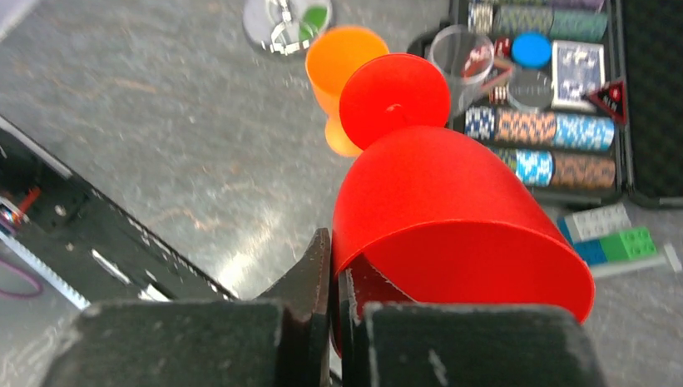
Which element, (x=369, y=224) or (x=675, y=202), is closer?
(x=369, y=224)

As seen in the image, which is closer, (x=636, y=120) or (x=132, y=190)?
(x=636, y=120)

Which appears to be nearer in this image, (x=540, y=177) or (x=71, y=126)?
(x=540, y=177)

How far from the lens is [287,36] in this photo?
1.780ft

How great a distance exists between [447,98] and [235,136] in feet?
1.20

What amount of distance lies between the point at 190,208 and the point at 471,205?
1.546 feet

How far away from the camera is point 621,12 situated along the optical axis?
48.2 centimetres

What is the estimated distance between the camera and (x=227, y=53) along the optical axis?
559 millimetres

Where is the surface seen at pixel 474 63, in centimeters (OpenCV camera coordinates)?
(12.1, -11.8, 32.7)

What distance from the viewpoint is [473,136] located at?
45.0 centimetres

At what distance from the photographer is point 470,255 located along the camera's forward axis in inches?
5.72

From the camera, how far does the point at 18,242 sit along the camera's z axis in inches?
19.50

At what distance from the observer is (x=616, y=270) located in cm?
43.0

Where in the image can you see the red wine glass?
(438, 202)

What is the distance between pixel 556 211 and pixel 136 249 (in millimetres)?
566

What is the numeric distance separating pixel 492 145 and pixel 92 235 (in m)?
0.55

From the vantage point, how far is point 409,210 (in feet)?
0.32

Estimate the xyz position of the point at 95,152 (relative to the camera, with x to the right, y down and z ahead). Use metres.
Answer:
(-0.365, -0.060, 0.527)
